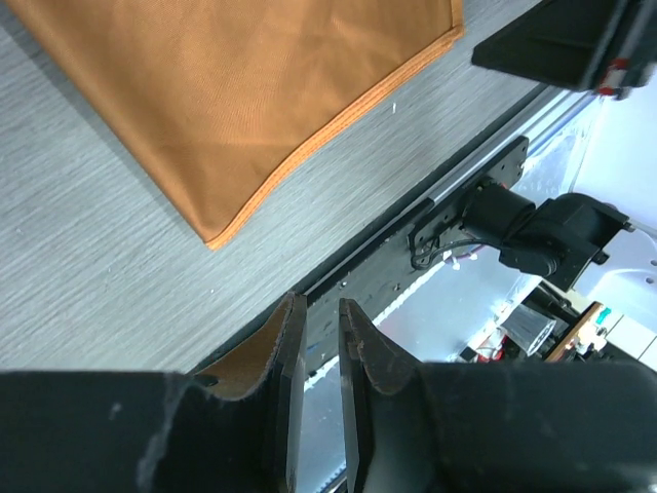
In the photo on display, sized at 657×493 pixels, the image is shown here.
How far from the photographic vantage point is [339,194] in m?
0.324

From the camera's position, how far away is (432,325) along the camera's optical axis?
62.9cm

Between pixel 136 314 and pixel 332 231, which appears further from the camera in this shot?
pixel 332 231

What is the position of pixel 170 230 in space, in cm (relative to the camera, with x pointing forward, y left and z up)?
(24.1, 9.5, 1.1)

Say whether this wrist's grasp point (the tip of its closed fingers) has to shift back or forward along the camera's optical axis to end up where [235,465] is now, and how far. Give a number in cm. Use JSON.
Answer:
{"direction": "back", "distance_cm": 9.7}

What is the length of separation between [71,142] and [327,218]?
19.0cm

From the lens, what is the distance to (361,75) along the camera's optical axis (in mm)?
270

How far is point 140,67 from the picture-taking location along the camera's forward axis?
0.182m

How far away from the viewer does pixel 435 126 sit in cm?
36.0

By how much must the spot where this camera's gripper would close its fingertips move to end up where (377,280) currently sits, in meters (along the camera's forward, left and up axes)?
(0.286, -0.055, -0.016)

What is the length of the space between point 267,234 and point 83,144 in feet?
0.443

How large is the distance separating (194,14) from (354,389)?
0.618 ft

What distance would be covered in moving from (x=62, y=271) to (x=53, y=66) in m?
0.103

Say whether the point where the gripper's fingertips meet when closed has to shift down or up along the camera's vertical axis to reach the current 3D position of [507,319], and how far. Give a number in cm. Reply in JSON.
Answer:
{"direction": "down", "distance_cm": 14.6}

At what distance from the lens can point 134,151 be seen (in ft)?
0.654

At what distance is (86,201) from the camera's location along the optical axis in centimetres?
20.0

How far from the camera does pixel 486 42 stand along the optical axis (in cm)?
26.7

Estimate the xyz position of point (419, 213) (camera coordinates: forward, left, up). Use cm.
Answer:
(42.0, -9.3, 3.7)

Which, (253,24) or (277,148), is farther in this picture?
(277,148)

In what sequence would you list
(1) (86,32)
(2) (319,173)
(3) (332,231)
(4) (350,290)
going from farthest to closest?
(4) (350,290) > (3) (332,231) > (2) (319,173) > (1) (86,32)

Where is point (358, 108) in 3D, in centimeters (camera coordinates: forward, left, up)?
(28.0, -2.0, 9.8)

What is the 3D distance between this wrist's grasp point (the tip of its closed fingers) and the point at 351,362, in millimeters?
67

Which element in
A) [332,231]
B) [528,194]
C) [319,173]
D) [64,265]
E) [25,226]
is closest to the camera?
[25,226]

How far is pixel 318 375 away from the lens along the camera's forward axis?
0.460m

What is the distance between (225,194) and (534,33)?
21.5 cm

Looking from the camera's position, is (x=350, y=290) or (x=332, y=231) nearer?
(x=332, y=231)

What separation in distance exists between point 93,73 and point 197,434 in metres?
0.186
